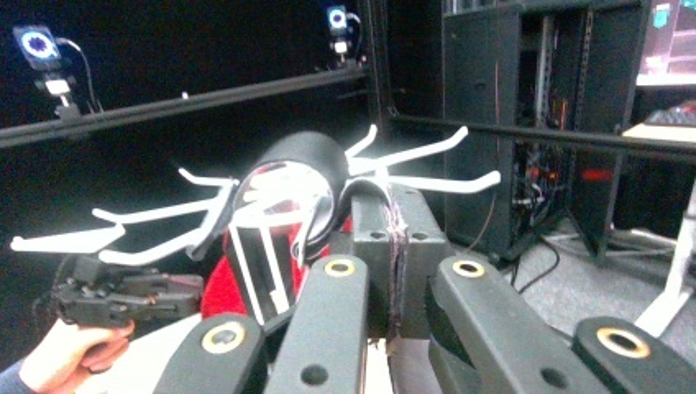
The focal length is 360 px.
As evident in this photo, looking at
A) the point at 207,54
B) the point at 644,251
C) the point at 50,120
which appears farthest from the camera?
the point at 644,251

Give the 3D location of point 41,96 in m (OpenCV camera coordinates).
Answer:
(-0.811, -0.267, 0.940)

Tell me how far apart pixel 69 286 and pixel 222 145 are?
916 millimetres

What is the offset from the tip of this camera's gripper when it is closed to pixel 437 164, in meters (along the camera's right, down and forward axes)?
(0.407, -0.152, 1.538)

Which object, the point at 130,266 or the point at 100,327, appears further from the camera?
the point at 130,266

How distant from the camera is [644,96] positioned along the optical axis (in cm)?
135.2

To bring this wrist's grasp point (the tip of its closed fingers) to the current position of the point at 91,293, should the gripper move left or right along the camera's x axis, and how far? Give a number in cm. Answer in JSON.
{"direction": "left", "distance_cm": 27.8}

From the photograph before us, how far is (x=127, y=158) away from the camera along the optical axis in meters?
1.07

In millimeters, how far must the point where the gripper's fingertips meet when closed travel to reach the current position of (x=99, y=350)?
418

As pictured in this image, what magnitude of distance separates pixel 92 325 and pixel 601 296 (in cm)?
175.5

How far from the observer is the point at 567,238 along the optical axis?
6.183 ft

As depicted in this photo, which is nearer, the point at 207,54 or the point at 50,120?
the point at 50,120

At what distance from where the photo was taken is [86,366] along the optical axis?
385 mm

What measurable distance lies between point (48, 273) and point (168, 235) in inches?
12.69

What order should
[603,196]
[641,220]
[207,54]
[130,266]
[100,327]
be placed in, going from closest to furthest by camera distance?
[100,327]
[130,266]
[207,54]
[603,196]
[641,220]

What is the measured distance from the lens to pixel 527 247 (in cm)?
179.8

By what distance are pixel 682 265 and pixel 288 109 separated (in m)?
1.56

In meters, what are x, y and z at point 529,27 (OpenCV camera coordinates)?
(0.839, -0.782, 1.634)

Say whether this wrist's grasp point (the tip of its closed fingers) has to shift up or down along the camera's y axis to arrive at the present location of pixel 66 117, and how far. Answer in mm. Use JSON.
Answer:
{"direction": "up", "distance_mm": 215}

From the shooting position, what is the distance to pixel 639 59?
116.3cm

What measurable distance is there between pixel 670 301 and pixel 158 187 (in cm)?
190.2

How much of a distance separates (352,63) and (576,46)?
3.517 feet

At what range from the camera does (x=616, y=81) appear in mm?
1301

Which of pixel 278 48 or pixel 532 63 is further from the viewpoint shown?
pixel 532 63

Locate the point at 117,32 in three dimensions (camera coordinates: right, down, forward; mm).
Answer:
(-648, -464, 998)

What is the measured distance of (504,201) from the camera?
1593 mm

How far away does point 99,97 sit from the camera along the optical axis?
100.9cm
